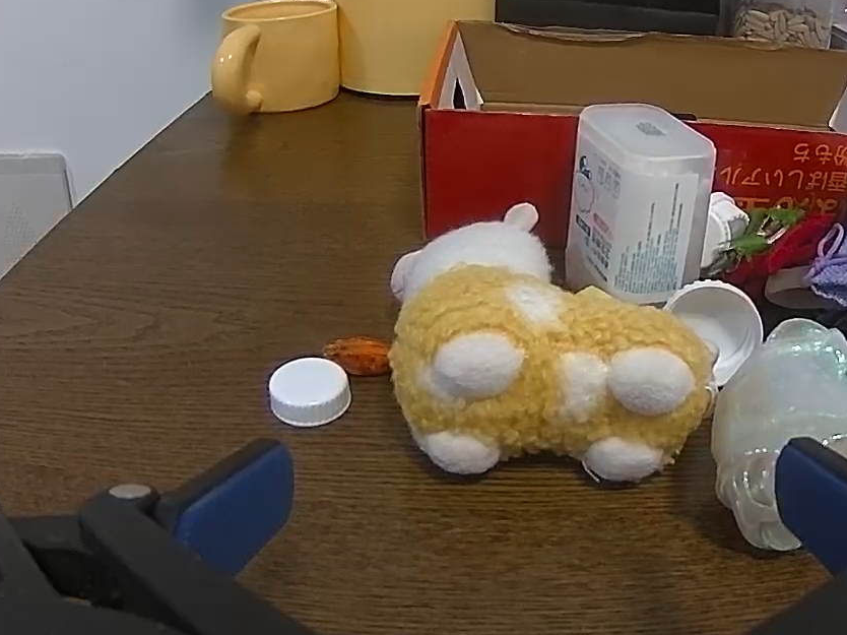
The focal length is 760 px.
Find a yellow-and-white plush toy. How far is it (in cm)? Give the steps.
Pixel: (509, 366)
Endpoints: (395, 334), (708, 348)
Apparent size = sqrt((708 - 395)^2 + (348 - 334)^2) = 313 px
True size: about 9.6 cm
Distance = focal length * true size / apparent size = 760 * 9.6 / 313 = 23.3 cm
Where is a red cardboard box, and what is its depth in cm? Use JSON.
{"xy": [796, 136], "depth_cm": 35.2}
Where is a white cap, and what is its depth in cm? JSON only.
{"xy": [306, 388], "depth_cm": 25.9}
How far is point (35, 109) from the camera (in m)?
0.856
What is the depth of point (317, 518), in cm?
21.8
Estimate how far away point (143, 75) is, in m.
0.844
